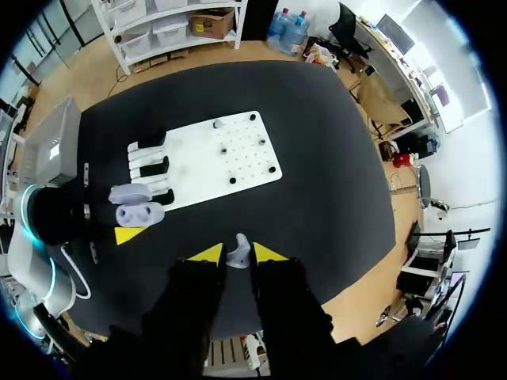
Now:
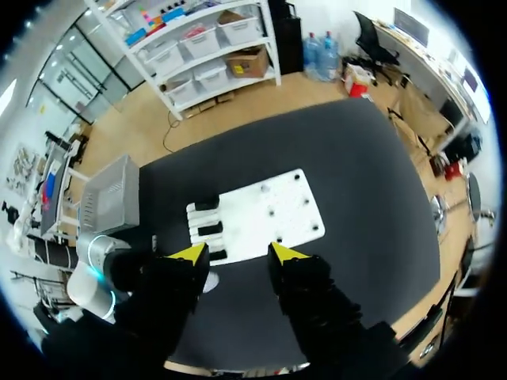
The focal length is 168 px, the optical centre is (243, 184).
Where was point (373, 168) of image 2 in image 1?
[330, 124]
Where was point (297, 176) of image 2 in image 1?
[253, 116]
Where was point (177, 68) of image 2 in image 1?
[138, 19]
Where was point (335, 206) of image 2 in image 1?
[291, 151]
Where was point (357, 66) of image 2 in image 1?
[323, 47]
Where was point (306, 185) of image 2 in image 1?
[262, 127]
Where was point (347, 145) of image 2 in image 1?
[306, 99]
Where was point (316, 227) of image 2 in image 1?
[273, 168]
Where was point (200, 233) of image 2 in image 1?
[142, 175]
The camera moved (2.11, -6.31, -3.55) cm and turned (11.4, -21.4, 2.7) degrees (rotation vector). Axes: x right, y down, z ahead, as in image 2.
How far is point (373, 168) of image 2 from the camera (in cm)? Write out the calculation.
Same point in image 1: (330, 124)
Lens distortion: too large to triangulate
Estimated depth: about 33.4 cm
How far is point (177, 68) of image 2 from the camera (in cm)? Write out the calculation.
Same point in image 1: (138, 19)
Lens distortion: too large to triangulate
Estimated depth: about 110.7 cm
